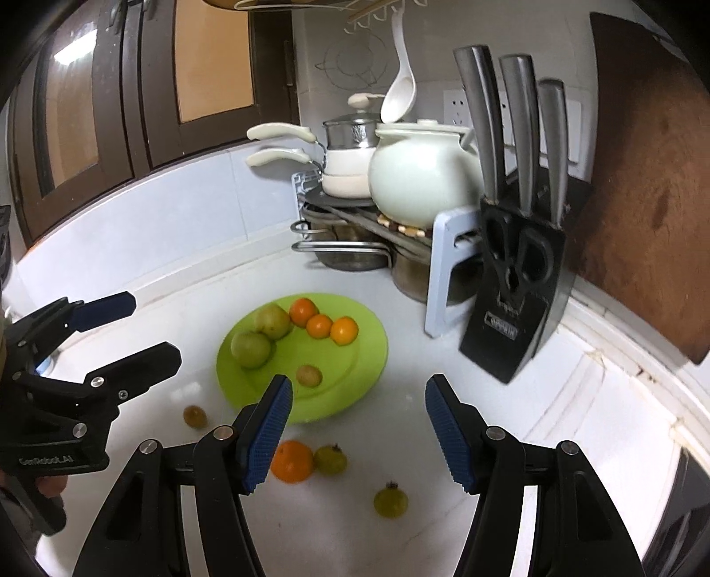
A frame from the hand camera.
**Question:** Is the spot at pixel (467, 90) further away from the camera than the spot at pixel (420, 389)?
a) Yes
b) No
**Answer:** b

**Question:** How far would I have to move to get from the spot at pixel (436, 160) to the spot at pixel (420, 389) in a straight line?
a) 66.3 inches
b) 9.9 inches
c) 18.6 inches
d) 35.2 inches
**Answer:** b

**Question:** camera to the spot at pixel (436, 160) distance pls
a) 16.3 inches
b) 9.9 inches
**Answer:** b

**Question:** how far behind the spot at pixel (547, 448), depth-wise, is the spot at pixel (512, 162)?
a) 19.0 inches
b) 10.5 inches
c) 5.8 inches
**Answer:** b

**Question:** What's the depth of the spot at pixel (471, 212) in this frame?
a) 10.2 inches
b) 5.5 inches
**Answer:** a

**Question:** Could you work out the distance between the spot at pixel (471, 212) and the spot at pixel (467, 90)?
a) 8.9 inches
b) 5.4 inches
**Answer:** b

